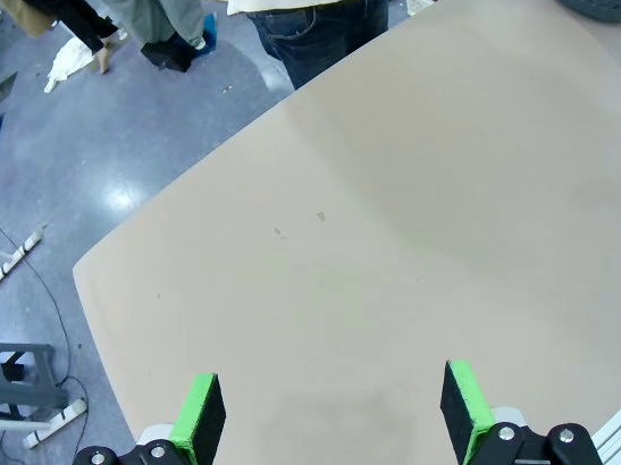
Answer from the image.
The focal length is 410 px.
Q: Estimate the depth separation of the spot at pixel (69, 403) relative to the spot at pixel (504, 287). [cm]
A: 107.9 centimeters, approximately.
Q: What's the camera depth reading for the spot at pixel (436, 396) in cm?
A: About 39.8 centimeters from the camera.
Q: How far into the scene is the spot at pixel (506, 7), counting from the camera in cm?
A: The spot at pixel (506, 7) sits about 52.7 centimeters away.
Q: quick check: the spot at pixel (412, 79) or the spot at pixel (358, 375) closer to cam?
A: The closer one is the spot at pixel (358, 375).
Q: Estimate the camera's range to the spot at pixel (607, 284). [cm]
A: About 37.9 centimeters.
